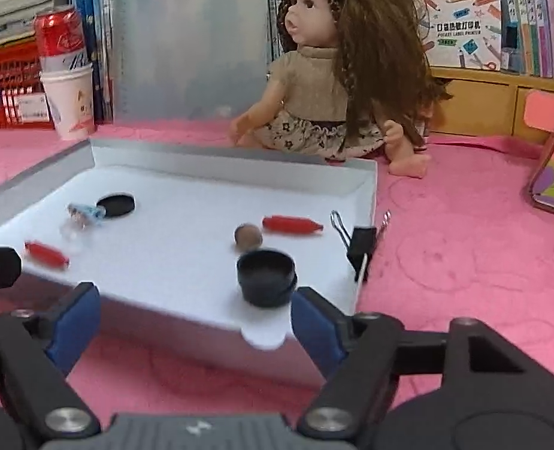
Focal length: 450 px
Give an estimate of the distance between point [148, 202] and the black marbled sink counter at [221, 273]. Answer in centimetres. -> I can't find the black marbled sink counter in this picture.
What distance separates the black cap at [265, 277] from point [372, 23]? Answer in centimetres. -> roughly 26.6 centimetres
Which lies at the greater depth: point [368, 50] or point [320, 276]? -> point [368, 50]
